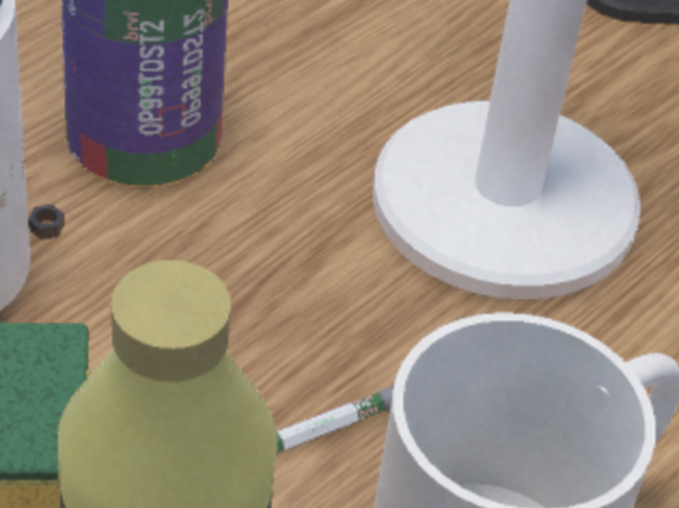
How far does the camera sit from the can at (145, 20)? (Unit: inches) No need to be exact. Close to 25 in.
Which lies at the greater depth: the spot at pixel (93, 26) or the spot at pixel (361, 106)? I'd go with the spot at pixel (361, 106).
Using depth, how far is the can at (145, 20) from the spot at pixel (158, 177)? (Unit: inches) No need to be exact. Roughly 3 in.
